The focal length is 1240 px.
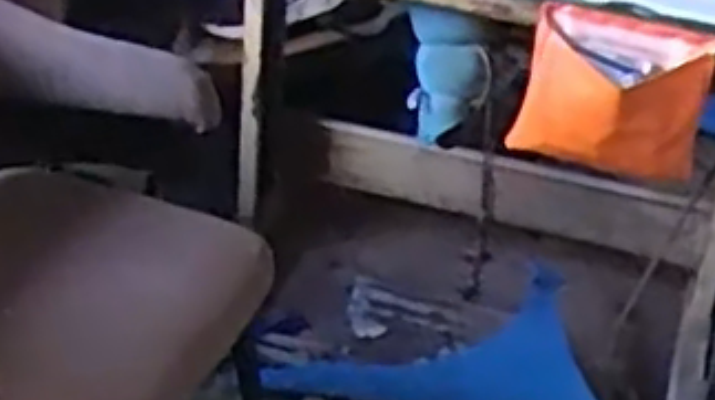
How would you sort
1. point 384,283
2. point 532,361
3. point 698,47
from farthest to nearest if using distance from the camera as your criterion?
point 384,283, point 532,361, point 698,47

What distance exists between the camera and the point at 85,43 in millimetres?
1546

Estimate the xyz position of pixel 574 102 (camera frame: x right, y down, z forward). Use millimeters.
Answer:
(255, -115, 1487)

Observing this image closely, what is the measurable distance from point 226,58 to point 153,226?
0.706 metres

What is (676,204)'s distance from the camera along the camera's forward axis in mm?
1989

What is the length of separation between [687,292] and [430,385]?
46.3cm

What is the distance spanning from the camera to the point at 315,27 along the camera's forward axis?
2.383m

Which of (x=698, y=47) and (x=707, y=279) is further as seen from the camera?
(x=707, y=279)

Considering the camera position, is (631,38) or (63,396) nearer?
(63,396)

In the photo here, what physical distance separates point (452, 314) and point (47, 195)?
2.381 feet

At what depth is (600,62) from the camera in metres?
1.461

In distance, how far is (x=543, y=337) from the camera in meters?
1.954

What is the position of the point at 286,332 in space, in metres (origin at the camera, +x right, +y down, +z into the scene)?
(-0.118, 0.220, 2.054)

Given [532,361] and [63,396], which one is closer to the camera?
[63,396]

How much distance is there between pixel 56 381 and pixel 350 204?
124.0cm

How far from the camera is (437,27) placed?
162.0 cm

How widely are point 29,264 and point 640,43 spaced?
0.839m

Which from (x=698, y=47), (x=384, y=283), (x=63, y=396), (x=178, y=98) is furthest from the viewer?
(x=384, y=283)

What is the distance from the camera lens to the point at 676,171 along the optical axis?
5.114ft

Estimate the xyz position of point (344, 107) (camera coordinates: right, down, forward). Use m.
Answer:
(-0.028, -0.194, 2.583)

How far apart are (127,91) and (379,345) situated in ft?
2.193

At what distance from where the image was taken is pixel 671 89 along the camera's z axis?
1.448 m

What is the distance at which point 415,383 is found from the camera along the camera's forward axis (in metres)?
1.980
